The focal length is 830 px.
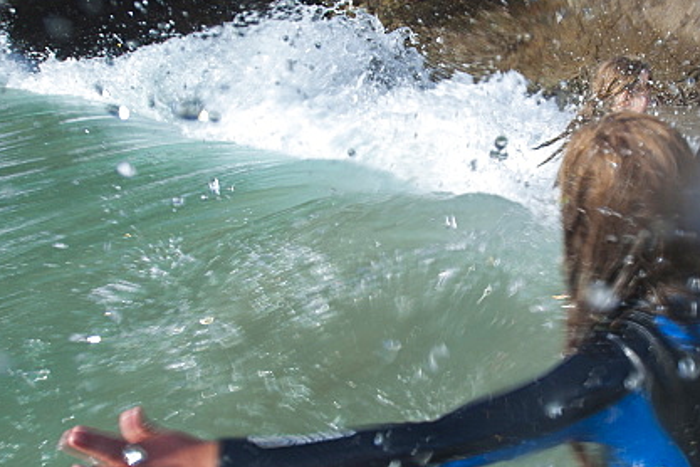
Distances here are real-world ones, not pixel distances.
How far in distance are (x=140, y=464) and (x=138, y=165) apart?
396 cm

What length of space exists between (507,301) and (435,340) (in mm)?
371

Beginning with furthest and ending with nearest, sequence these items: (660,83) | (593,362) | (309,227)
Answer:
(660,83) > (309,227) > (593,362)

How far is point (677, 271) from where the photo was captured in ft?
4.63

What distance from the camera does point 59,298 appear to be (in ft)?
10.4

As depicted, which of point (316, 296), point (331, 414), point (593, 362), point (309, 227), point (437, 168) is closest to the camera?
point (593, 362)

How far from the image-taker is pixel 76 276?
11.0 ft

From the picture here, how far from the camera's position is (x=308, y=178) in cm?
479

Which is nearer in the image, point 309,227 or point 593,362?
point 593,362

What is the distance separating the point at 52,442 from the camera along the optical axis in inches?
92.5

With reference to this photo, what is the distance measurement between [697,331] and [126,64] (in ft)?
20.9

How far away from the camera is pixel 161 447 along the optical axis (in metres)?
1.20

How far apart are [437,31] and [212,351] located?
4513 mm

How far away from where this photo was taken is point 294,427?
2.41 meters

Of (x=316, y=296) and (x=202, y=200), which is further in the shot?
(x=202, y=200)

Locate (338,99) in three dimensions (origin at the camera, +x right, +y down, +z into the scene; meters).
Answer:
(-0.05, -0.97, 6.16)

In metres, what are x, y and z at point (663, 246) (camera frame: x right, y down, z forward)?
(0.56, 0.02, 1.41)

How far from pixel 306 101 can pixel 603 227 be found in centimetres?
486

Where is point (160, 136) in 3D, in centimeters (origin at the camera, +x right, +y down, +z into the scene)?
(-119, -62, 574)

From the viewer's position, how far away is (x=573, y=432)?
4.16ft

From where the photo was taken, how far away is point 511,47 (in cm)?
634

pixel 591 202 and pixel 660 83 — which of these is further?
pixel 660 83

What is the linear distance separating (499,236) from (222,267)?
3.90 ft
